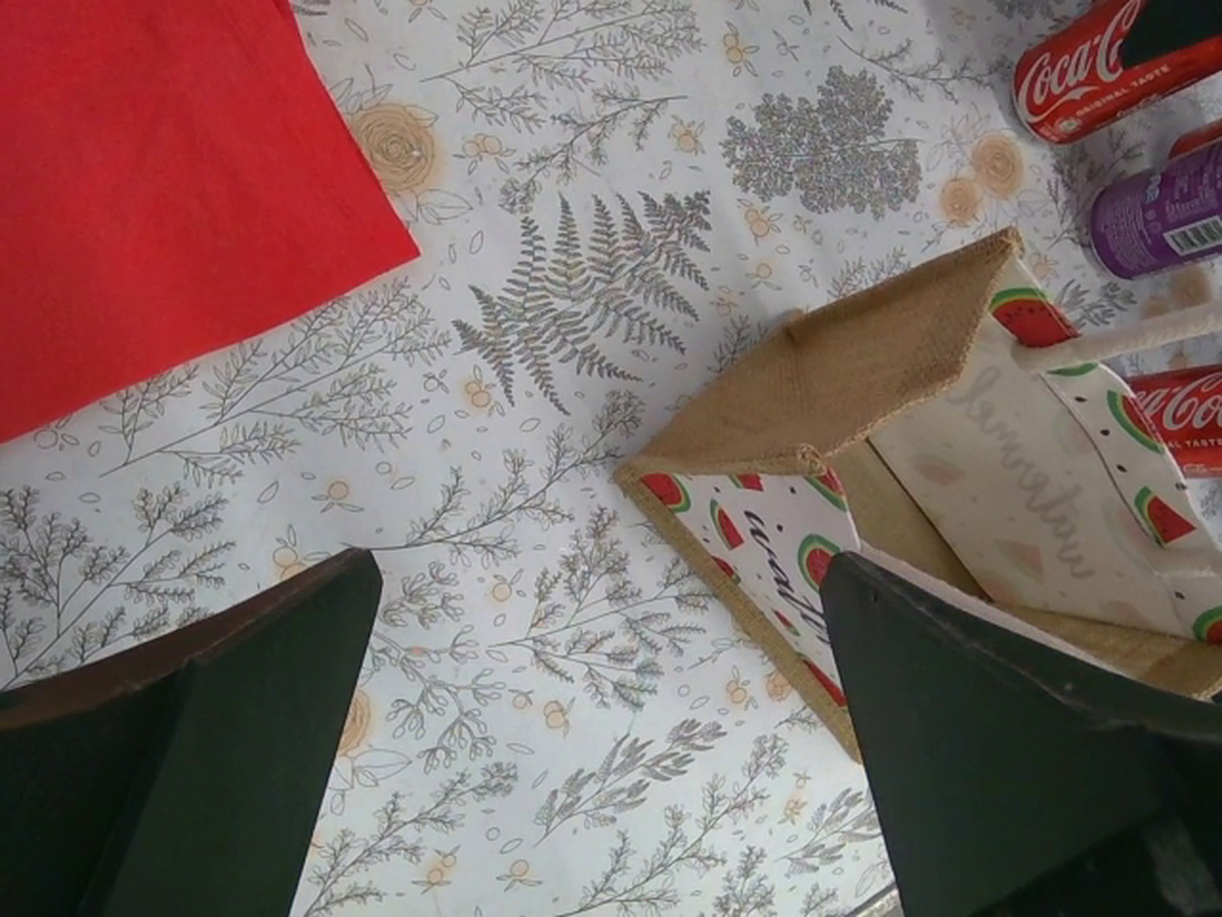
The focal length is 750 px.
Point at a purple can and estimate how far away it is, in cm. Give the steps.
Location: (1156, 211)
Edges: (1150, 170), (1176, 266)
Apparent size = sqrt((1176 - 1150)^2 + (266 - 170)^2) = 99 px
True size ≈ 6.0 cm
Depth = focal length * true size / apparent size = 750 * 6.0 / 99 = 45.5 cm
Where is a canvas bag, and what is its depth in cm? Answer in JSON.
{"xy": [955, 442], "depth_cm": 37.9}
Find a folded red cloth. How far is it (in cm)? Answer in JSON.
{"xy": [153, 170], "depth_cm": 30.4}
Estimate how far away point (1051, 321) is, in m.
0.284
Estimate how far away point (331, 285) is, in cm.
33.3
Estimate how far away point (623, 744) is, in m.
0.378
